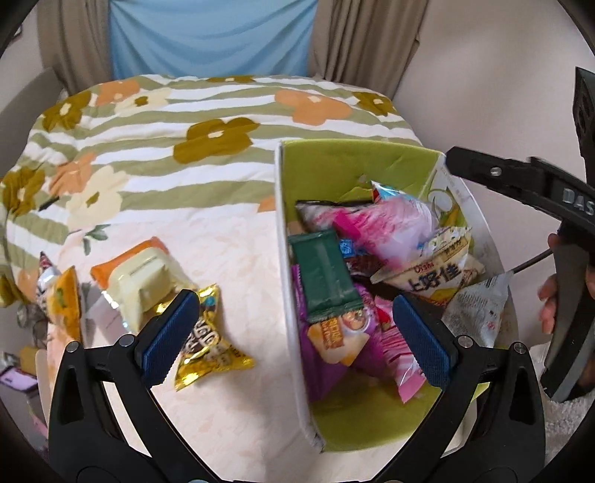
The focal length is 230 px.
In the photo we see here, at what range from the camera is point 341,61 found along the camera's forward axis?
1.014 meters

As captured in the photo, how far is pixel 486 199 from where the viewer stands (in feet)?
2.120

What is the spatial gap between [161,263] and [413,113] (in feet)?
4.225

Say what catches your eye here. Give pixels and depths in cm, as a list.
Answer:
- green box (357, 164): 29.3 cm

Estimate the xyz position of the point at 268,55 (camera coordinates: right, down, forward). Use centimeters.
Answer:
(-17.1, -101.3, 107.1)

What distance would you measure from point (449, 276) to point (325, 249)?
132 millimetres

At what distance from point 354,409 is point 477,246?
248 millimetres

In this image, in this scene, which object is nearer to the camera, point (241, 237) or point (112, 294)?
point (112, 294)

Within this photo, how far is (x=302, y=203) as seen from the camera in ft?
0.993

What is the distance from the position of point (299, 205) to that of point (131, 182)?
0.574 m

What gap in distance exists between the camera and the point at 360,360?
191 mm

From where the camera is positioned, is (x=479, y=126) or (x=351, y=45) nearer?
(x=479, y=126)

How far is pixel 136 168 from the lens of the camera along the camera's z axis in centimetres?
57.7

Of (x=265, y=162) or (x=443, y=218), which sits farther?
(x=265, y=162)

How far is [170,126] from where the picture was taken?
673 mm

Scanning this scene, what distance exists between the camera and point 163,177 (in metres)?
0.576

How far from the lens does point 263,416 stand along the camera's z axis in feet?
0.644

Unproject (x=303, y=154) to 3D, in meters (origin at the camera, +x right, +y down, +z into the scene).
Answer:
(0.007, -0.086, 0.263)
